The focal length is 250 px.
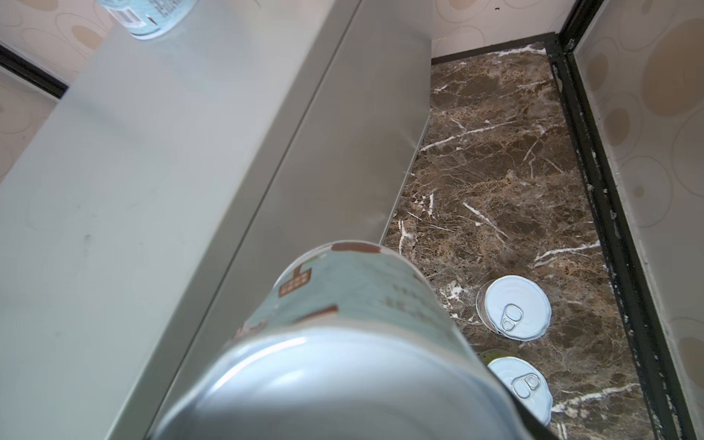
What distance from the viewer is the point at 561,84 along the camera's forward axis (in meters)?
0.47

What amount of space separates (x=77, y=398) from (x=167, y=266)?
0.06m

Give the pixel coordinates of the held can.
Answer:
(353, 297)

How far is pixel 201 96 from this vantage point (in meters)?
0.15

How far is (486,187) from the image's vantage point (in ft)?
1.42

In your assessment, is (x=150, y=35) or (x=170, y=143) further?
(x=150, y=35)

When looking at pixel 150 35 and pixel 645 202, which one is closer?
pixel 150 35

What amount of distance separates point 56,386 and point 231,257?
0.308 ft

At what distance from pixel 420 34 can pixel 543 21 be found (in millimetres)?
391

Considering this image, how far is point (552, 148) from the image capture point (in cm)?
42.4

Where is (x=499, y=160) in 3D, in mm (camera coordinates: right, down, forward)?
(260, -100, 442)

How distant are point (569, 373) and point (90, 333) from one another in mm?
492

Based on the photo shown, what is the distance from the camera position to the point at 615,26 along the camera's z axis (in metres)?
0.41

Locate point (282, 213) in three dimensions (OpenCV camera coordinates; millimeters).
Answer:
(-45, -4, 163)

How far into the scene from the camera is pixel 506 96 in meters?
0.47

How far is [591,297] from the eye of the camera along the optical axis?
0.35 meters

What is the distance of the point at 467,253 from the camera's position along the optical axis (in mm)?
411
